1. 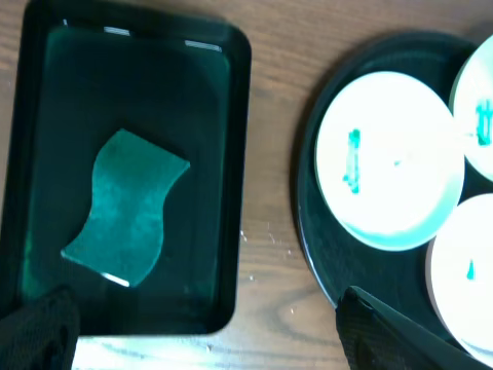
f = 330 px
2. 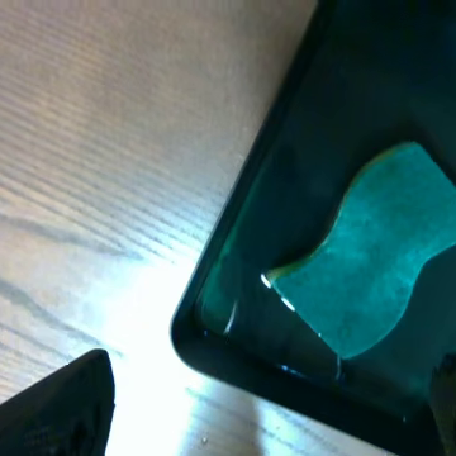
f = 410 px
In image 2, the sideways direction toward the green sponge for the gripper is right.
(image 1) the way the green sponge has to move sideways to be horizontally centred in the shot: right.
